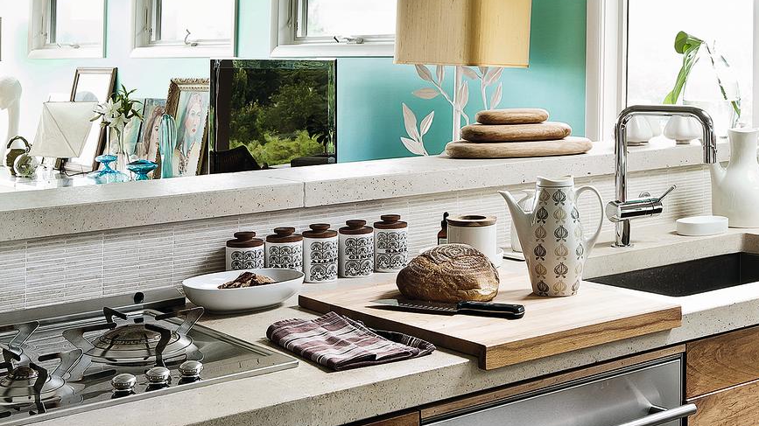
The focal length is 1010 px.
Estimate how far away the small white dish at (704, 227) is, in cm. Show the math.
Opposite edges: (675, 227), (728, 224)
True size ~ 12.3 cm
Size in the image = sqrt((728 - 675)**2 + (227 - 224)**2) = 53 px
Depth = focal length * true size / size in the image = 1010 * 12.3 / 53 = 234.4 cm
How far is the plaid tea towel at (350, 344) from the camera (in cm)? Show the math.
Opposite edges: (266, 332), (434, 349)
True size ~ 22.8 cm
Size in the image = sqrt((434 - 266)**2 + (349 - 332)**2) = 169 px
Depth = focal length * true size / size in the image = 1010 * 22.8 / 169 = 136.3 cm
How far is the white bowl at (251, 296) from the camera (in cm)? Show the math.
Opposite edges: (184, 295), (303, 282)
True size ~ 18.7 cm
Size in the image = sqrt((303 - 184)**2 + (295 - 282)**2) = 120 px
Depth = focal length * true size / size in the image = 1010 * 18.7 / 120 = 157.4 cm
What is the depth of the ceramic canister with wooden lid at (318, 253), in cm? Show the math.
Opposite edges: (320, 223), (321, 282)
True size ~ 10.4 cm
Size in the image = sqrt((321 - 320)**2 + (282 - 223)**2) = 59 px
Depth = focal length * true size / size in the image = 1010 * 10.4 / 59 = 178.0 cm
